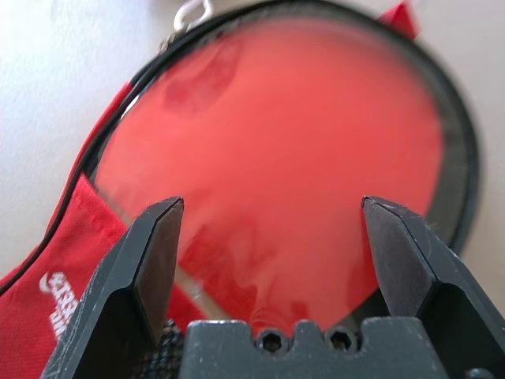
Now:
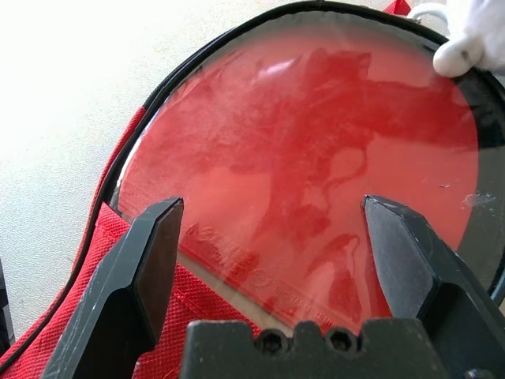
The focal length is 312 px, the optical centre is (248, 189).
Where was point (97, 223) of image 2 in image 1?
[73, 195]
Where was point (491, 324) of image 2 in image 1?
on the gripper
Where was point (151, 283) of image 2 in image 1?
on the gripper
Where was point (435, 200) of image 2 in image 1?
hidden
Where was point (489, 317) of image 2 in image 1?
on the gripper
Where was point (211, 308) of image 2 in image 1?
hidden
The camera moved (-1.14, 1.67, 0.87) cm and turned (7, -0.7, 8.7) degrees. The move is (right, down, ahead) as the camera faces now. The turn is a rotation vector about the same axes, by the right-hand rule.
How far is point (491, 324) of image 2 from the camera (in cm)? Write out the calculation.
In image 1: it moves with the camera, so can't triangulate
Depth ≈ 6.2 cm
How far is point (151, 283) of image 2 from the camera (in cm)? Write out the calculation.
In image 1: it moves with the camera, so can't triangulate
Depth ≈ 8.4 cm
